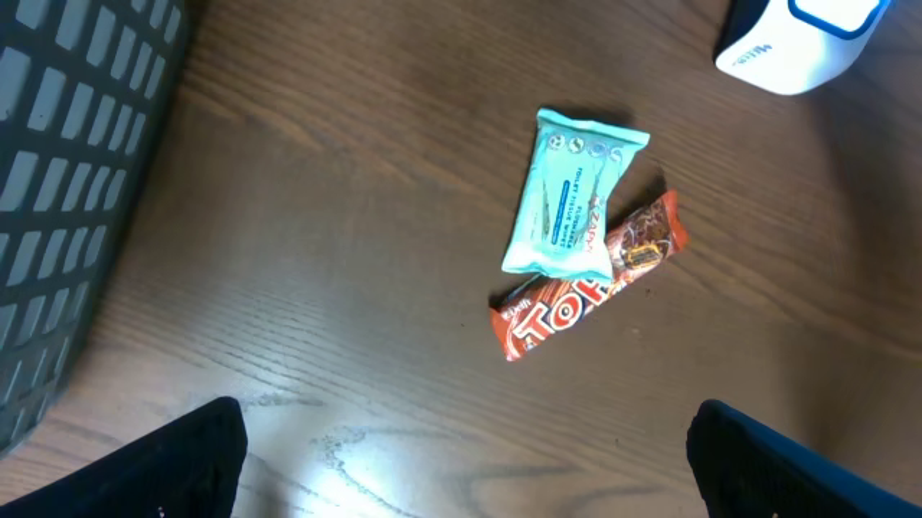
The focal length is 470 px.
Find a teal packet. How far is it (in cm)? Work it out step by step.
Pixel: (587, 150)
Edges: (557, 277), (594, 120)
Span in pixels = sqrt((594 - 557)^2 + (277 - 120)^2) = 161 px
Real span: about 12.2 cm
Depth = focal length * real span / span in pixels = 470 * 12.2 / 161 = 35.6 cm
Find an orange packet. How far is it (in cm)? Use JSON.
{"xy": [552, 302], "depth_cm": 36.1}
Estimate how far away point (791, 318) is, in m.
0.431
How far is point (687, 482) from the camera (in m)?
0.422
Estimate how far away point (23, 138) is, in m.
0.205
